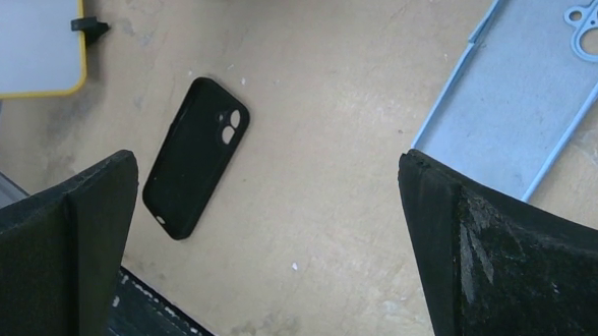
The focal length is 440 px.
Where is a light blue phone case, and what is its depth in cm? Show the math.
Location: (532, 72)
Edges: (474, 32), (590, 106)
Span in pixels = √((590 − 474)² + (106 − 32)²) = 138 px
Physical span ≈ 7.8 cm
Distance = focal length × physical span ÷ span in pixels = 440 × 7.8 ÷ 138 = 24.9 cm
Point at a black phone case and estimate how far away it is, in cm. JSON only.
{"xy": [193, 157], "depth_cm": 43.0}
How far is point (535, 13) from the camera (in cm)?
26.7
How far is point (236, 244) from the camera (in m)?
0.394
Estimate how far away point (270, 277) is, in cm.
37.0
